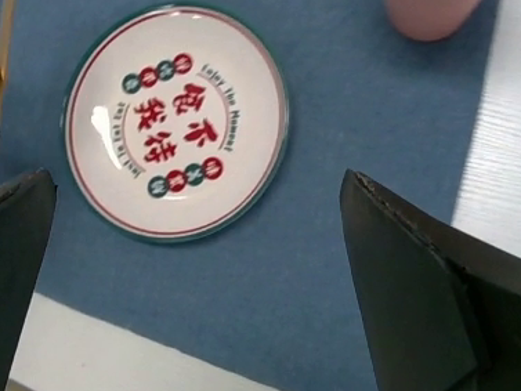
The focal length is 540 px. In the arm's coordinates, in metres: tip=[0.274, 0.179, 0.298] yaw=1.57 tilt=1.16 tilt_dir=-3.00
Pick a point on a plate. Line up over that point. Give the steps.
Plate: at (177, 119)
Where the gripper would land: (322, 233)
Error right in the picture ≈ -0.117 m
Error up in the picture ≈ 0.095 m
Picture right, in the arm's axes = (cos(yaw), sin(yaw)) = (cos(1.57), sin(1.57)) = (0.001, 1.000)
Picture up, in the arm's axes = (-sin(yaw), cos(yaw)) = (-1.000, 0.001)
Move = error right × picture right + error up × picture up = -0.117 × (0.001, 1.000) + 0.095 × (-1.000, 0.001) = (-0.095, -0.117) m
Target = tip + move = (0.274, 0.179) + (-0.095, -0.117) = (0.179, 0.062) m
Distance to move = √((-0.095)² + (-0.117)²) = 0.151 m
Lined up before moving (within 0.02 m)? 0.151 ≥ 0.02, so no
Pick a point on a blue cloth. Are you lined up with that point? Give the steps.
Blue cloth: at (253, 299)
Where the gripper would land: (322, 233)
Error right in the picture ≈ -0.054 m
Error up in the picture ≈ -0.049 m
Picture right, in the arm's axes = (cos(yaw), sin(yaw)) = (cos(1.57), sin(1.57)) = (0.001, 1.000)
Picture up, in the arm's axes = (-sin(yaw), cos(yaw)) = (-1.000, 0.001)
Move = error right × picture right + error up × picture up = -0.054 × (0.001, 1.000) + (-0.049) × (-1.000, 0.001) = (0.049, -0.054) m
Target = tip + move = (0.274, 0.179) + (0.049, -0.054) = (0.323, 0.125) m
Distance to move = √(0.049² + (-0.054)²) = 0.073 m
Lined up (within 0.02 m)? 0.073 ≥ 0.02, so no
